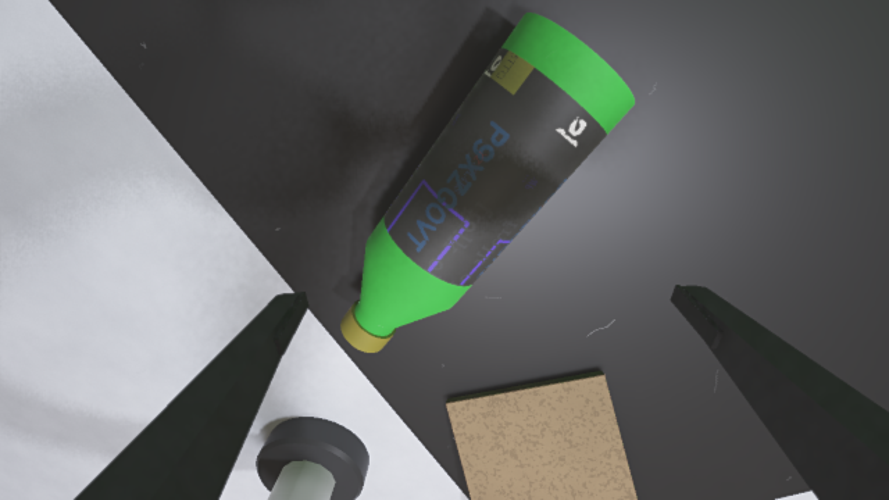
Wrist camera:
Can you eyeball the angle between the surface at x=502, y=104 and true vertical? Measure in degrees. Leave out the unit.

55

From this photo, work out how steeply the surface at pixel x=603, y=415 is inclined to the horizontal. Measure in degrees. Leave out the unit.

22

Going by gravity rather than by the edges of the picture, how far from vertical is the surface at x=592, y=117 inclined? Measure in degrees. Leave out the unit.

63

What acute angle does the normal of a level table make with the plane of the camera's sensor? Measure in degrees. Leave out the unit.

65

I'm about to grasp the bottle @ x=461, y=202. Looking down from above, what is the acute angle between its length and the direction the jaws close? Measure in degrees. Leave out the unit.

52

